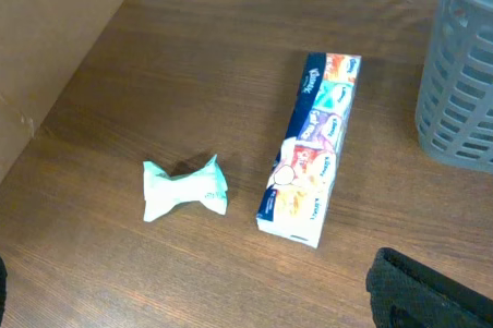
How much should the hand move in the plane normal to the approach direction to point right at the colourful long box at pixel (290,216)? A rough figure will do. You'd move 11 cm to the right and 18 cm down.
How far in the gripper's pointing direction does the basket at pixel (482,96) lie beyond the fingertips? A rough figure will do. Around 22 cm to go.
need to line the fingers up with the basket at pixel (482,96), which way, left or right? My answer: right.
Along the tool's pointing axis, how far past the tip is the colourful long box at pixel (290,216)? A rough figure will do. I'd say 26 cm.
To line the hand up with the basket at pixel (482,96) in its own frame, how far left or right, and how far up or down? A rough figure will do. Aligning the claw with the basket at pixel (482,96) in the end effector's frame takes 24 cm to the right and 2 cm down.
